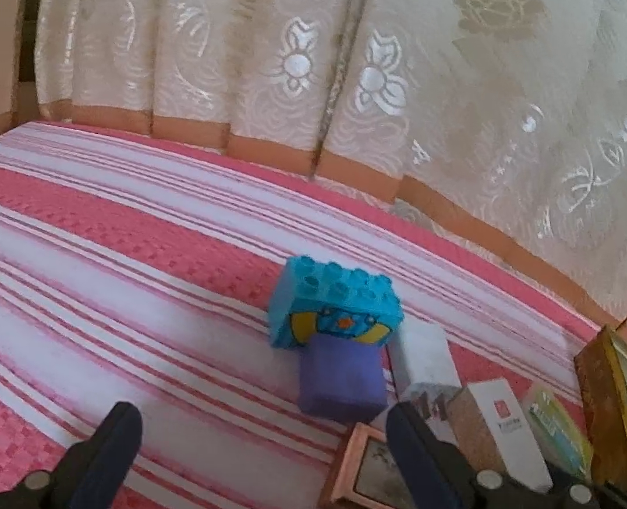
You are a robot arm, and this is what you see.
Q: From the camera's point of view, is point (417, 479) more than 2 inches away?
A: Yes
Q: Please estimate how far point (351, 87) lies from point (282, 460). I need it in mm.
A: About 306 millimeters, straight-line.
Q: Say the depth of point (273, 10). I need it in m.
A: About 0.273 meters.
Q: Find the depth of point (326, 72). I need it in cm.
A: The camera is 30.9 centimeters from point (326, 72).
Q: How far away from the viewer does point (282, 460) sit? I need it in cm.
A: The camera is 13.5 centimeters from point (282, 460).
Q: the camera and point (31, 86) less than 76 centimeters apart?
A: Yes
